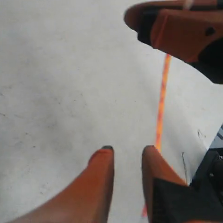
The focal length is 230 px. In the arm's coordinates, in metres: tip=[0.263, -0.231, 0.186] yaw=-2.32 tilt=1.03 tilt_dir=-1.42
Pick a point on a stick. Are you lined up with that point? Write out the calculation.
Stick: at (162, 94)
Going straight down, the gripper lands at: (11, 176)
Error right in the picture ~ 0.248 m
Error up in the picture ~ 0.159 m
Picture right, in the arm's axes = (cos(yaw), sin(yaw)) = (cos(-2.32), sin(-2.32)) = (-0.681, -0.732)
Picture up, in the arm's axes = (-sin(yaw), cos(yaw)) = (0.732, -0.681)
Move = error right * picture right + error up * picture up = 0.248 * (-0.681, -0.732) + 0.159 * (0.732, -0.681) = (-0.053, -0.290) m
Target = tip + move = (0.263, -0.231) + (-0.053, -0.290) = (0.210, -0.521) m
Distance to move = sqrt((-0.053)**2 + (-0.290)**2) = 0.295 m
Lined up (within 0.02 m)? 0.295 >= 0.02, so no
